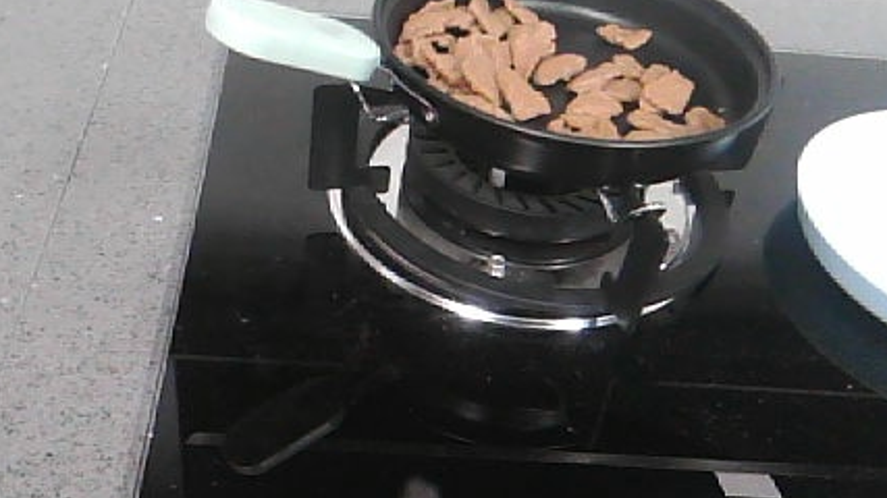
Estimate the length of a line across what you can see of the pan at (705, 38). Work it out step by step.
Actual size ≈ 21.0 cm
Edge pixels: (207, 8), (770, 110)
Size in the image = √((770 − 207)² + (110 − 8)²) = 572 px
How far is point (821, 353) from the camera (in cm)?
42.1
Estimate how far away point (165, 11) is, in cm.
58.4
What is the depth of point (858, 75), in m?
0.60
